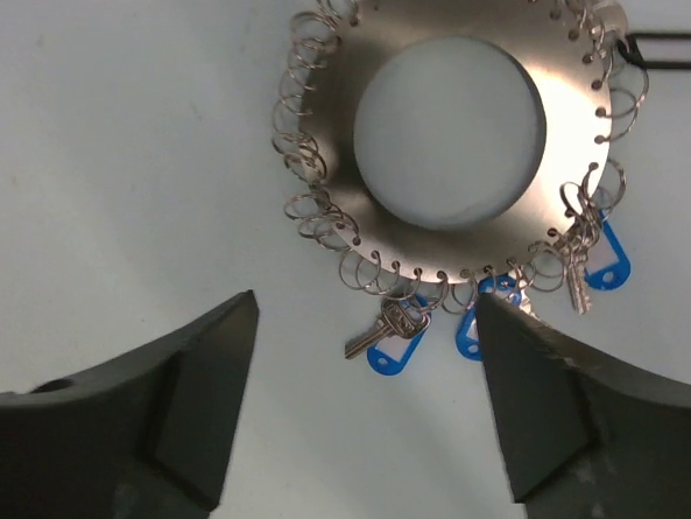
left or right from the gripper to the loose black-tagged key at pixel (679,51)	Right.
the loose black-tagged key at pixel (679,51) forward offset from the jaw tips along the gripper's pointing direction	114 mm.
